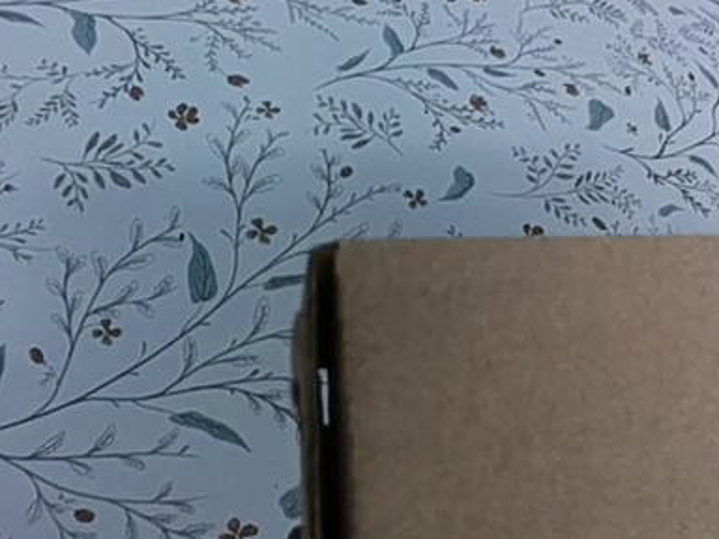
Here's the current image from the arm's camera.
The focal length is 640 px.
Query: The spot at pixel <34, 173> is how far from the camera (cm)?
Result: 28.7 cm
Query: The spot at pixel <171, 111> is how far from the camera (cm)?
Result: 32.1 cm
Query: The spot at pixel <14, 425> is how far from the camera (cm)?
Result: 23.5 cm
